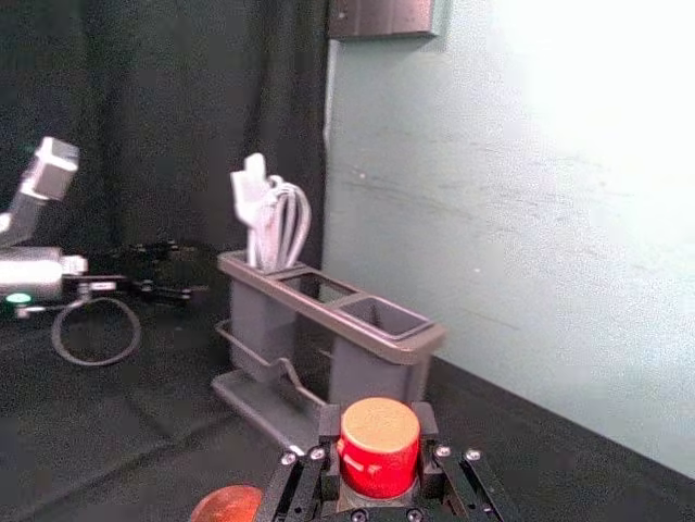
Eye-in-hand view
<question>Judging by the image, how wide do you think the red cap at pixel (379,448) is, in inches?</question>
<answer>~1.0 inches</answer>
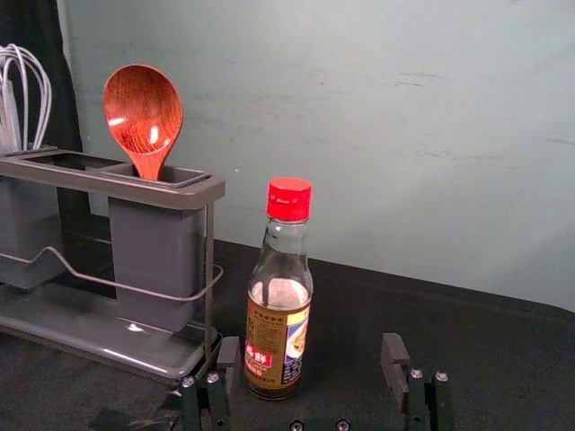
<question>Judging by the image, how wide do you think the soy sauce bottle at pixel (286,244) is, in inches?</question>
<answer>~1.9 inches</answer>
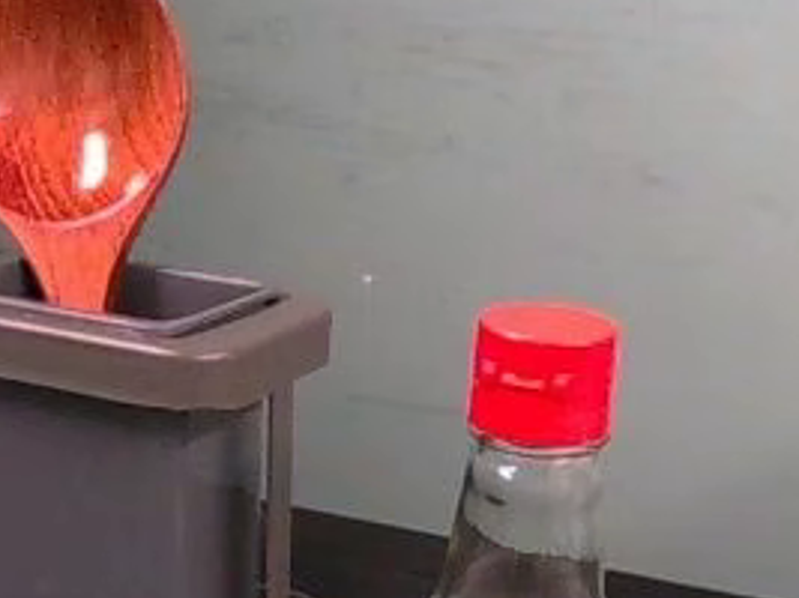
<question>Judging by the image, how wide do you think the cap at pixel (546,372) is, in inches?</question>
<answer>~1.1 inches</answer>
